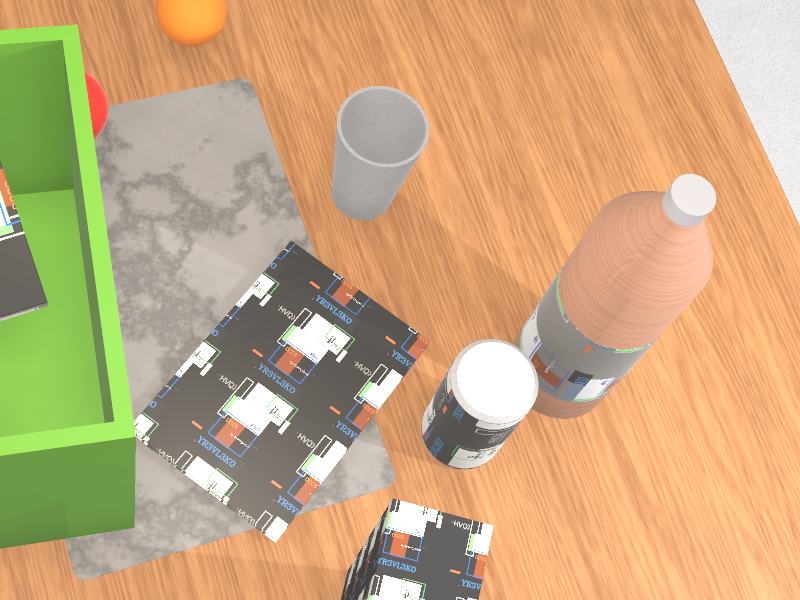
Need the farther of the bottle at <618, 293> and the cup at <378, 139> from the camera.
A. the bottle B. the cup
B
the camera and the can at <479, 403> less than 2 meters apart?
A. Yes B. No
A
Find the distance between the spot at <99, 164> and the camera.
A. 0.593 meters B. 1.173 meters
B
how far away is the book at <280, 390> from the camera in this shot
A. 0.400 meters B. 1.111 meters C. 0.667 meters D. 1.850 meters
B
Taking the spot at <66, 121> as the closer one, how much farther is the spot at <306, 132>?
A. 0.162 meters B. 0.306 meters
A
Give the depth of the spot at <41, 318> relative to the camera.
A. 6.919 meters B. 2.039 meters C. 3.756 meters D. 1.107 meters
D
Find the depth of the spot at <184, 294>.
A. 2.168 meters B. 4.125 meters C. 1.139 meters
C
